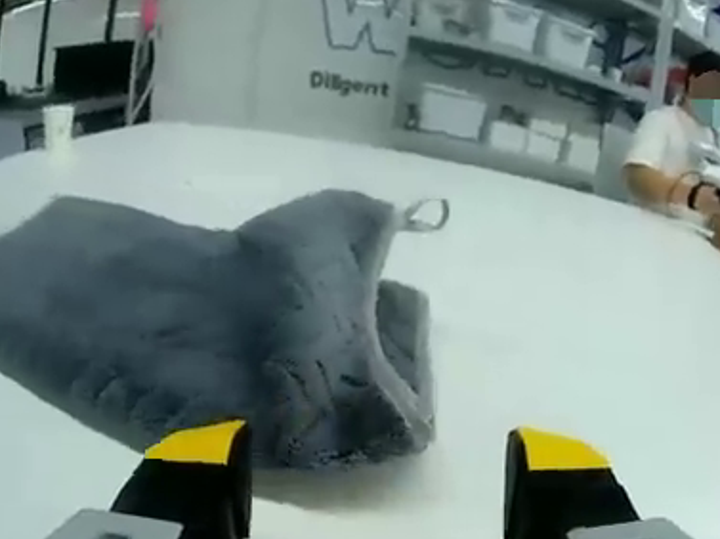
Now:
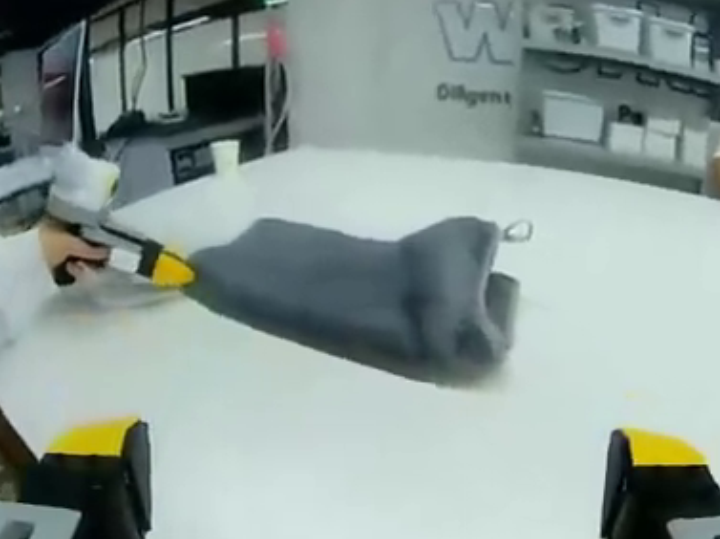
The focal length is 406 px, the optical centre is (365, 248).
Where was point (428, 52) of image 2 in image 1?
[306, 37]
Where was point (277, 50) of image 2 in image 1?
[150, 24]
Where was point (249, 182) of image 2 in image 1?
[75, 155]
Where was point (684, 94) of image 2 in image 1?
[572, 100]
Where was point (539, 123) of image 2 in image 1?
[415, 117]
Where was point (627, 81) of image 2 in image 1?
[513, 81]
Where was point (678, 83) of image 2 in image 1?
[567, 87]
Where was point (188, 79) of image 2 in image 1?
[59, 51]
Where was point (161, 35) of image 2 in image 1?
[42, 4]
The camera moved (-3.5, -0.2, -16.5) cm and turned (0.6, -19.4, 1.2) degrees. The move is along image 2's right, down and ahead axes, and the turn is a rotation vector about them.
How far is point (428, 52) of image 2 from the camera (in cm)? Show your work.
Same point in image 1: (306, 37)
Lens distortion: too large to triangulate
Depth by eye ≈ 259.8 cm
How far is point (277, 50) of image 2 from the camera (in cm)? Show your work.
Same point in image 1: (150, 24)
Lens distortion: too large to triangulate
Depth by eye ≈ 261.9 cm
